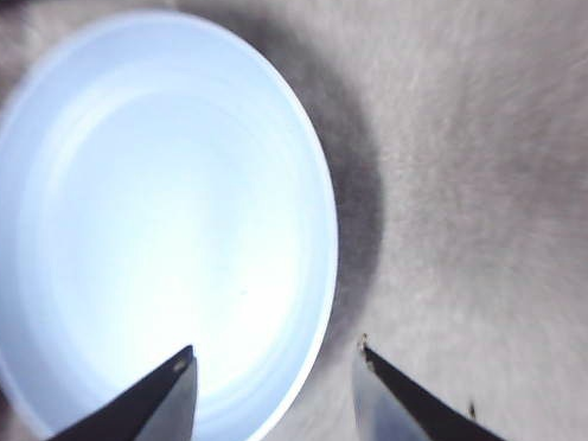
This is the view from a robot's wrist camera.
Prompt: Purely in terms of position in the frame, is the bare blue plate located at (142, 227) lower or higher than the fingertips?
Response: higher

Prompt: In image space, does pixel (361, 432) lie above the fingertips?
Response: no

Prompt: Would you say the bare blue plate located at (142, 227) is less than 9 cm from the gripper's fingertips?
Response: no

